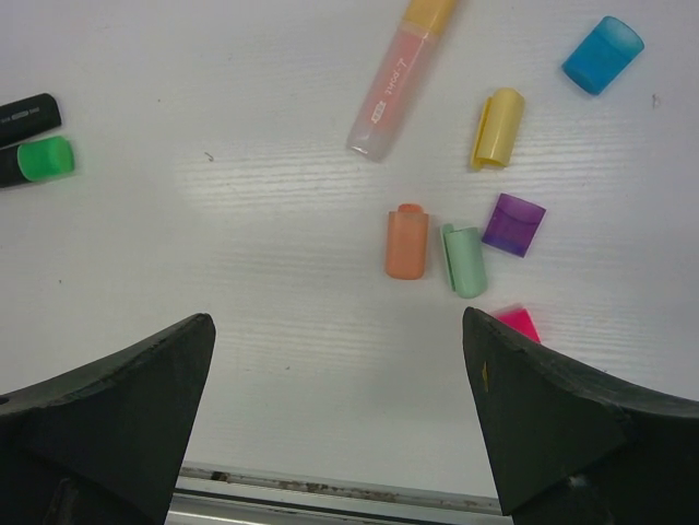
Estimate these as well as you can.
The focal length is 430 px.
Tell me which way, left or right, the TCP should go for the orange-yellow cap at (430,15).
right

Right or left: which way to slide the gripper toward the green cap at (47,159)?
left

Left or right of the gripper: the orange cap at (409,223)?
right

